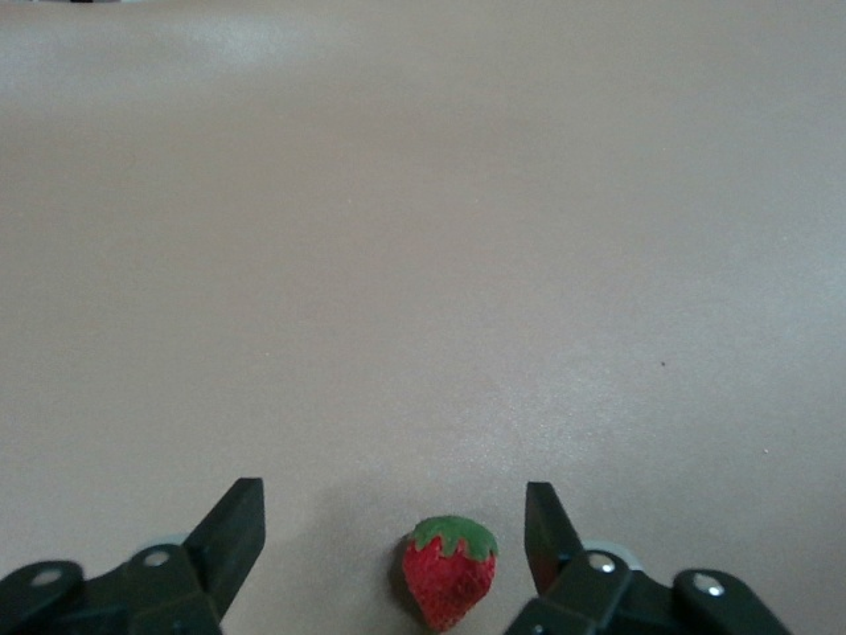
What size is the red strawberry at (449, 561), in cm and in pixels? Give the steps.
True span ≈ 3.1 cm
Opposite edges: (413, 596), (484, 528)
Span in pixels = √((484 - 413)² + (596 - 528)²) = 98 px
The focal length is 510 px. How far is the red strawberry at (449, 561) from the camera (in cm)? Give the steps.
Depth = focal length × true span / span in pixels = 510 × 3.1 / 98 = 16.1 cm
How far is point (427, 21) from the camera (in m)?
0.33
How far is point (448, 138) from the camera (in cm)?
28.3
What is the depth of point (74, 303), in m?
0.21
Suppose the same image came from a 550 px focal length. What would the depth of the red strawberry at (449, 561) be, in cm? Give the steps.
Depth = focal length × true span / span in pixels = 550 × 3.1 / 98 = 17.4 cm
